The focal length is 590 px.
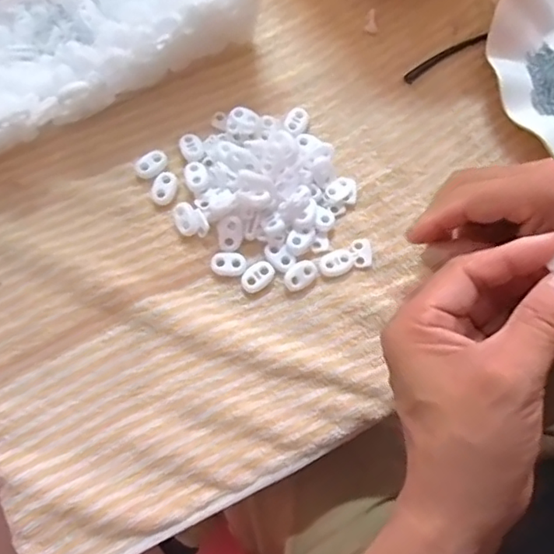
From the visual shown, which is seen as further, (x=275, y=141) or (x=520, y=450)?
(x=275, y=141)

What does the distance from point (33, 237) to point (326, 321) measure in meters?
0.19

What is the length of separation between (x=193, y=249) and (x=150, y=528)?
0.548ft

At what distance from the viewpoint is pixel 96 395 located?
352mm

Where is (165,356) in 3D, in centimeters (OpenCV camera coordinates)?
(-6.8, 4.8, 35.6)

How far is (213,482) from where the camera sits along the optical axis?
335 millimetres

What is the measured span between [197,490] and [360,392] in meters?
0.11

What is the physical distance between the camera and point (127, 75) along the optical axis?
365mm

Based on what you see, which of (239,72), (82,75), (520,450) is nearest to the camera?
(520,450)

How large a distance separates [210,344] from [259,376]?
0.117ft

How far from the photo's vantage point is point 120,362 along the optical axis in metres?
0.36

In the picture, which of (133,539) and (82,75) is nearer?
(133,539)

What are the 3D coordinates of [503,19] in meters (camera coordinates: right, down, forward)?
(0.156, -0.177, 0.402)

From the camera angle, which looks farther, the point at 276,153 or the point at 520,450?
the point at 276,153

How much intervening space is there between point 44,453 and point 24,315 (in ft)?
0.28

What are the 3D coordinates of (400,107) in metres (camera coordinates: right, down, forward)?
(0.086, -0.118, 0.408)

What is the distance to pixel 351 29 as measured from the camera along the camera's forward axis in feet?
1.38

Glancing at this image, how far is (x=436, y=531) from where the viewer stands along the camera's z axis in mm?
241

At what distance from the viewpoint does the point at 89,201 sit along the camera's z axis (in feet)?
1.26

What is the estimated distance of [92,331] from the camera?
0.36 metres

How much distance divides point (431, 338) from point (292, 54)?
25.5cm

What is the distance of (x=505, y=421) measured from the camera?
0.23m

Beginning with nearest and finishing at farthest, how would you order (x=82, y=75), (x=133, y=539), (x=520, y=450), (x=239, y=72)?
(x=520, y=450) < (x=133, y=539) < (x=82, y=75) < (x=239, y=72)
